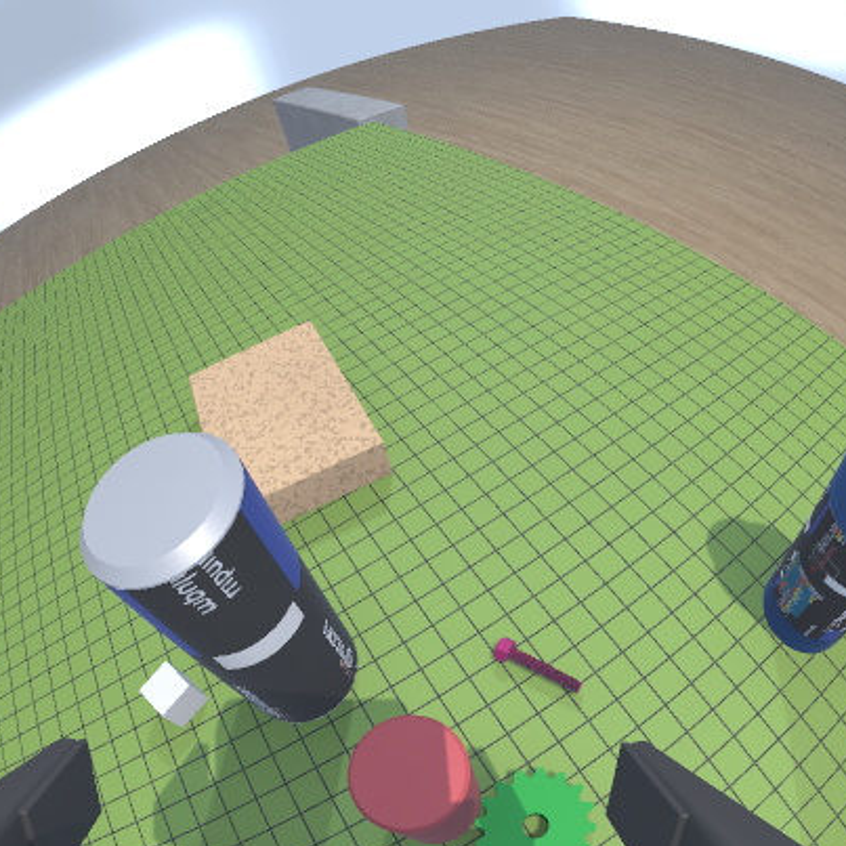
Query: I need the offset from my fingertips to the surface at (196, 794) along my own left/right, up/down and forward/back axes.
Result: Left 7.1 centimeters, then down 9.3 centimeters, then forward 12.5 centimeters
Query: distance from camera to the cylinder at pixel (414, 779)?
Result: Roughly 15.2 centimeters
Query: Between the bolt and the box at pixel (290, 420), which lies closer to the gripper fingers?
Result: The bolt
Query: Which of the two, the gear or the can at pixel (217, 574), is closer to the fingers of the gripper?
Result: The can
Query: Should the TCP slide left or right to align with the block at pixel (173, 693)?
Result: Left
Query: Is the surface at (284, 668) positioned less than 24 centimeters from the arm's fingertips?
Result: Yes
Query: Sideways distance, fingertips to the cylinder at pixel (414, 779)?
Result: Right 1.7 centimeters
